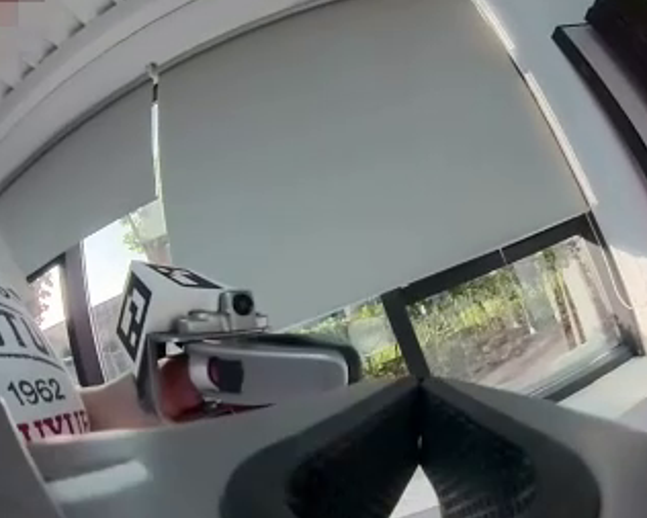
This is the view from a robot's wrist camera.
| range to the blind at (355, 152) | 1.192 m |
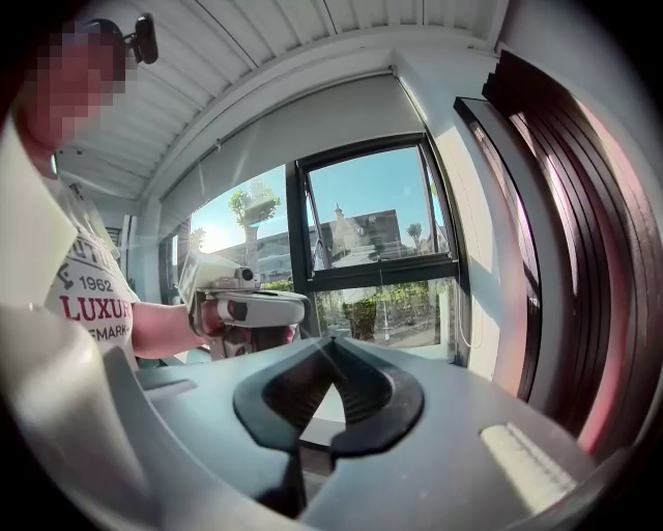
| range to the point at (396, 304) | 0.880 m |
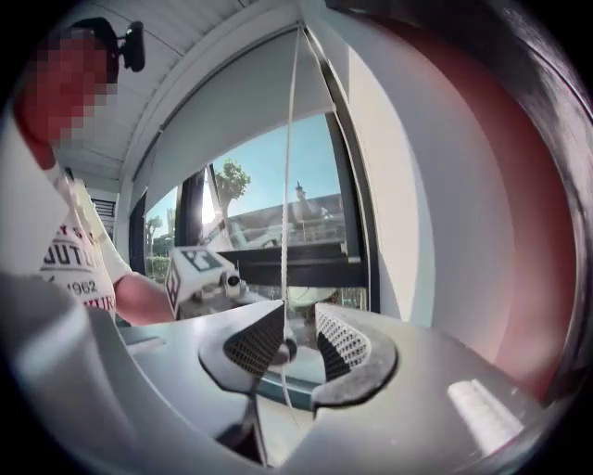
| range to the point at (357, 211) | 0.354 m |
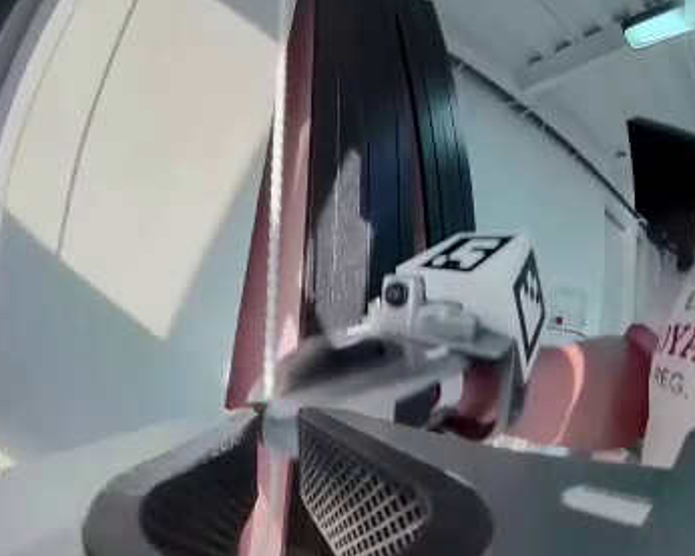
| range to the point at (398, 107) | 0.516 m |
